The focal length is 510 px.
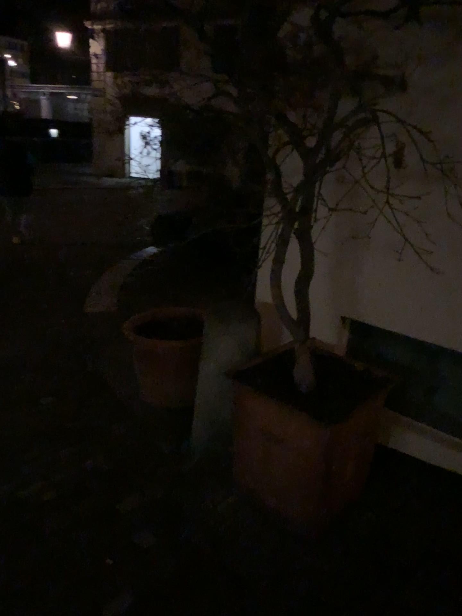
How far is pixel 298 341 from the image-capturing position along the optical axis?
74.0 inches

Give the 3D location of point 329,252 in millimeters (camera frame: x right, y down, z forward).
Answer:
(453, -221, 2305)

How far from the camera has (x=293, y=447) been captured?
1.82 metres

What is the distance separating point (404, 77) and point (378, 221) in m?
0.54

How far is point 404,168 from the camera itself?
1735 mm

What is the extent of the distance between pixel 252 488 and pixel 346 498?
384 millimetres

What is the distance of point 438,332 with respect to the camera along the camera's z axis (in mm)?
2057

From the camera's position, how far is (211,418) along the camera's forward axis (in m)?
2.35

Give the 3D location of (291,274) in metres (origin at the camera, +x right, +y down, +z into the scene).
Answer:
(0.31, -0.14, 2.55)

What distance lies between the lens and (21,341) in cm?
388

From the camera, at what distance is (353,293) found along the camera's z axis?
231cm

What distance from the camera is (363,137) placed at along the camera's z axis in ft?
5.36

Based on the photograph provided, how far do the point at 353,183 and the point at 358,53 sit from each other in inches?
25.0

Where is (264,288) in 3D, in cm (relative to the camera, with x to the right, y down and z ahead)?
(18, -6, 258)

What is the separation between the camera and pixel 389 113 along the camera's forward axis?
135cm
